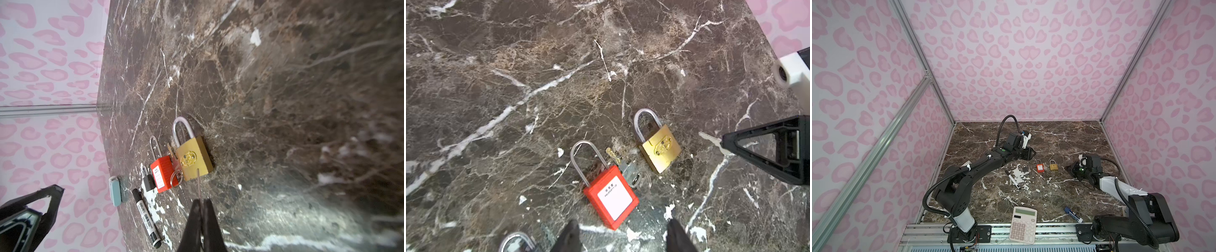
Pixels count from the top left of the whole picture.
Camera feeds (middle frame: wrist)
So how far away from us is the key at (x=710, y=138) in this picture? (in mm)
331

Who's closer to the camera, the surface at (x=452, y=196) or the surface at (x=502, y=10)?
surface at (x=452, y=196)

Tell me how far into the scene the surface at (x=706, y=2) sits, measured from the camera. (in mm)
399

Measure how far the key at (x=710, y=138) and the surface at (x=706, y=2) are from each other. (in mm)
253

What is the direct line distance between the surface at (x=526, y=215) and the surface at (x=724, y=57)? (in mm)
387

